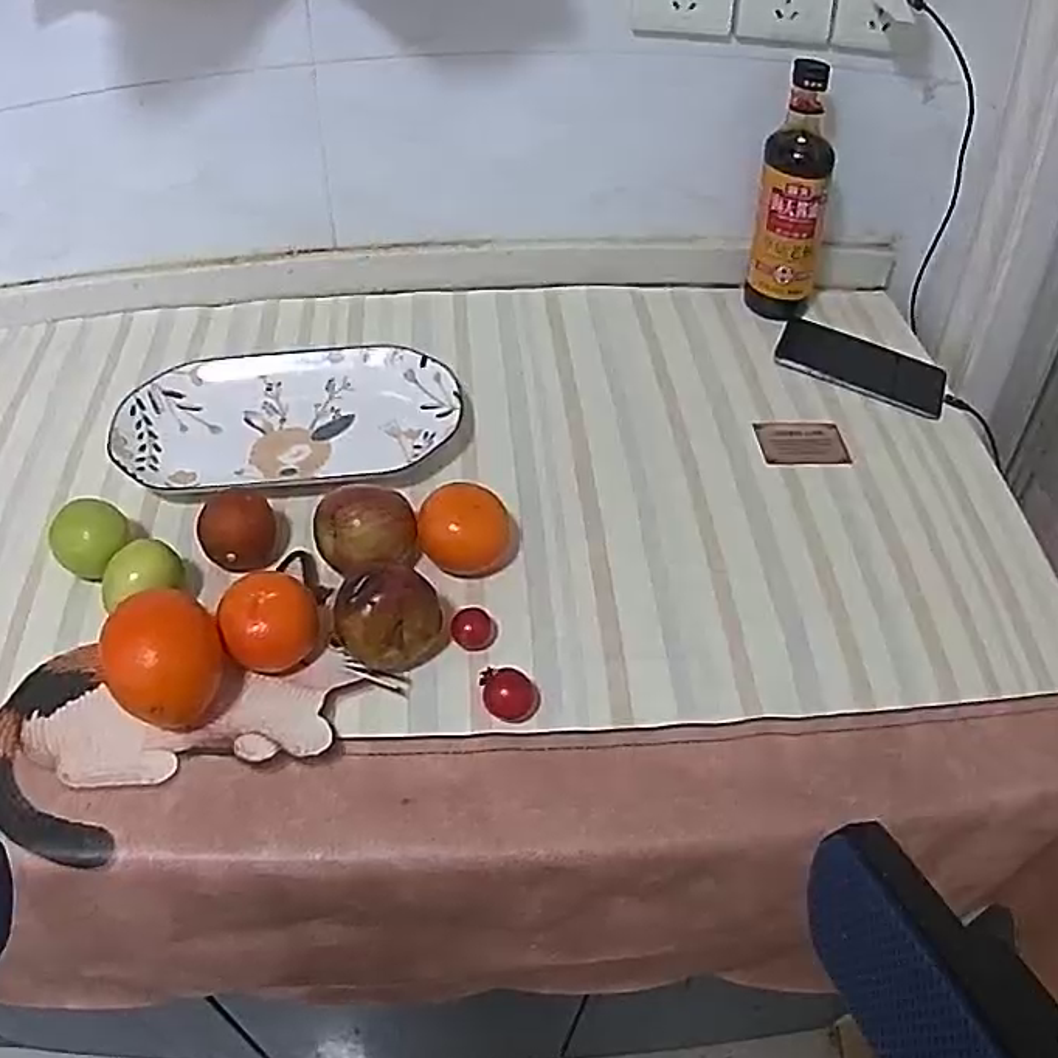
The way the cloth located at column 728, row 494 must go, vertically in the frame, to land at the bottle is up.
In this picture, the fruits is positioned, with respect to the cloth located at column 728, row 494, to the left.
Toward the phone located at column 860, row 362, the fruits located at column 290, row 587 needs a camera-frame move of 0.47 metres right, 0.19 metres up and 0.18 metres forward.
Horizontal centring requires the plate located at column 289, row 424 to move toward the right.
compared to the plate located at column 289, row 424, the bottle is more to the right in this shot.
